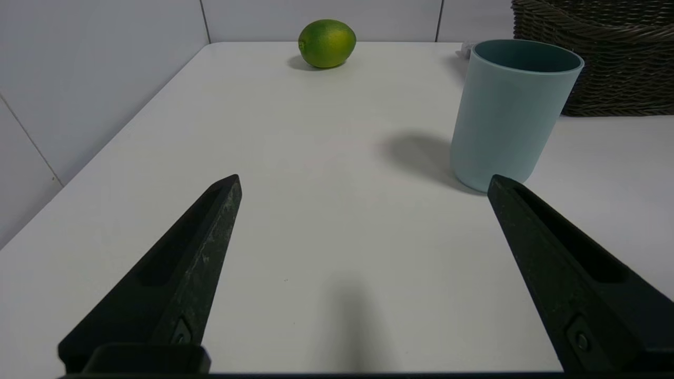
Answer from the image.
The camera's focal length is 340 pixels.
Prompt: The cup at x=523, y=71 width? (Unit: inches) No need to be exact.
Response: 3in

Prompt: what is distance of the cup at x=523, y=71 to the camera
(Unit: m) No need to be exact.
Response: 0.21m

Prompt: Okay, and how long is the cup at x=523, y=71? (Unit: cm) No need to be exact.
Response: 12cm

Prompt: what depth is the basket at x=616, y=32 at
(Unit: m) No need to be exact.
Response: 0.30m

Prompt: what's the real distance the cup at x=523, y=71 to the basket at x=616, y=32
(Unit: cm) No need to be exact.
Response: 17cm

